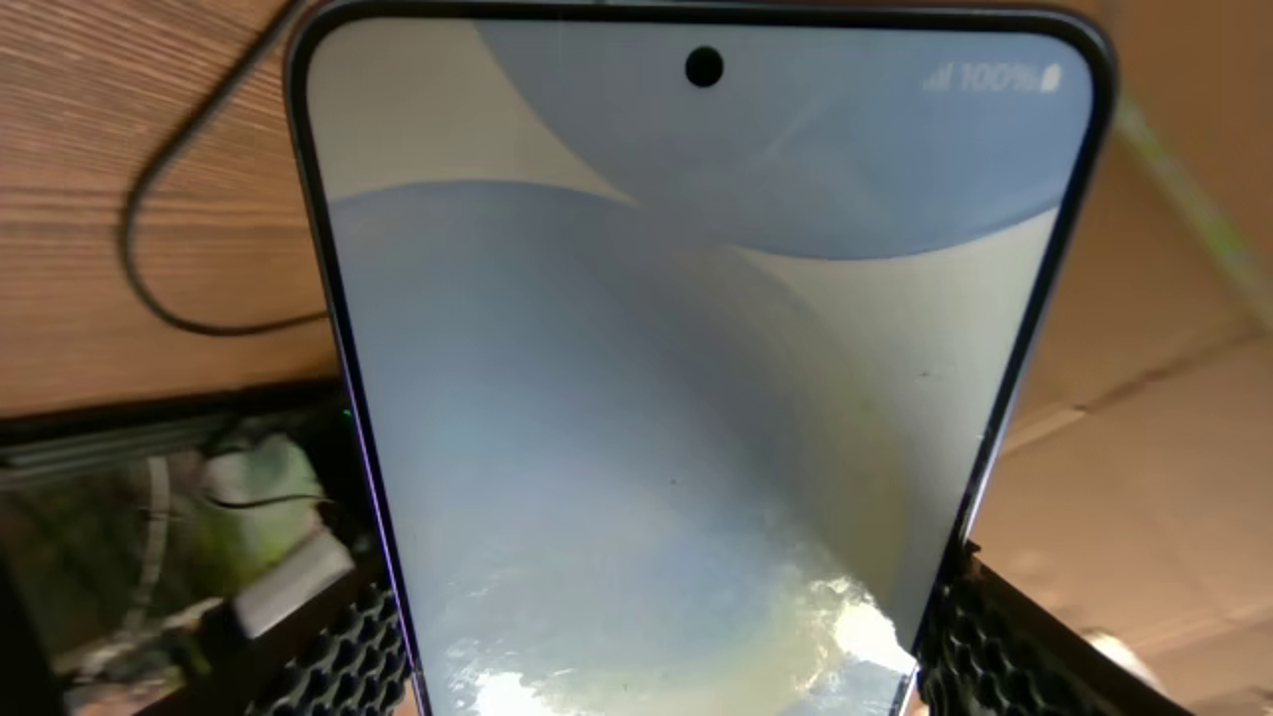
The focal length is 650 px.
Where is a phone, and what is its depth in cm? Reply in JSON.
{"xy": [691, 219], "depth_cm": 6.3}
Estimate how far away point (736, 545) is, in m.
0.08
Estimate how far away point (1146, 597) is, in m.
0.74
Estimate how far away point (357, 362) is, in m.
0.07
